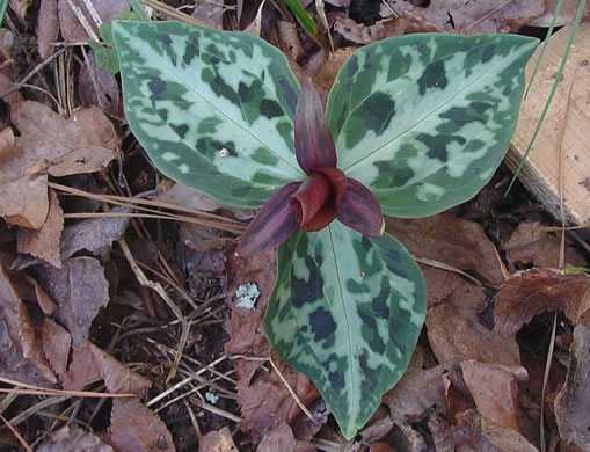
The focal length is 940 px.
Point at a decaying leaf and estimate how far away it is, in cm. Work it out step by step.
Location: (253, 342)
Opposite edges: (243, 259), (271, 425)
Apparent size = √((271 − 243)² + (425 − 259)²) = 168 px
Physical size ≈ 7.7 cm
Depth = focal length × physical size / apparent size = 940 × 7.7 / 168 = 43.1 cm
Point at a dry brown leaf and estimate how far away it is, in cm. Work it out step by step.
Location: (450, 243)
Opposite edges: (385, 218), (502, 265)
Apparent size = √((502 − 385)² + (265 − 218)²) = 126 px
Physical size ≈ 5.7 cm
Depth = focal length × physical size / apparent size = 940 × 5.7 / 126 = 42.5 cm
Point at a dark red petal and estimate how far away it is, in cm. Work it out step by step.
Location: (312, 132)
Opposite edges: (305, 80), (317, 168)
Apparent size = √((317 − 305)² + (168 − 80)²) = 89 px
Physical size ≈ 3.4 cm
Depth = focal length × physical size / apparent size = 940 × 3.4 / 89 = 35.9 cm
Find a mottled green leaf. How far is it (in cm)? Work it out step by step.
Location: (346, 316)
Opposite edges: (334, 221), (352, 435)
Apparent size = √((352 − 334)² + (435 − 221)²) = 215 px
Physical size ≈ 9.1 cm
Depth = focal length × physical size / apparent size = 940 × 9.1 / 215 = 39.8 cm
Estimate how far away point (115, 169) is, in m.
0.448
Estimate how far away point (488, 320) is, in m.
0.420
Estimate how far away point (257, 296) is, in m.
0.434
